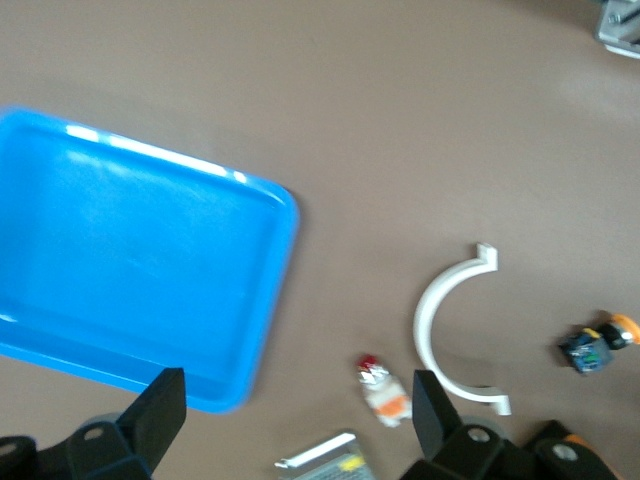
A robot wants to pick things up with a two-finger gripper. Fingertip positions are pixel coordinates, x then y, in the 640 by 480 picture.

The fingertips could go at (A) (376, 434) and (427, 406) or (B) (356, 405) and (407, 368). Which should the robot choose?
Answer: B

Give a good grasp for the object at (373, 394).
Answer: [[361, 401], [402, 372]]

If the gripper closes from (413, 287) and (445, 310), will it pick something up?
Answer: Yes

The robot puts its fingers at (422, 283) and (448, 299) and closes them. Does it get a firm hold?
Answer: Yes

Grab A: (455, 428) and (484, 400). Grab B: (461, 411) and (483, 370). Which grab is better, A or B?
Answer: B

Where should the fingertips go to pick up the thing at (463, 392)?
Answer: [[463, 402], [476, 377]]

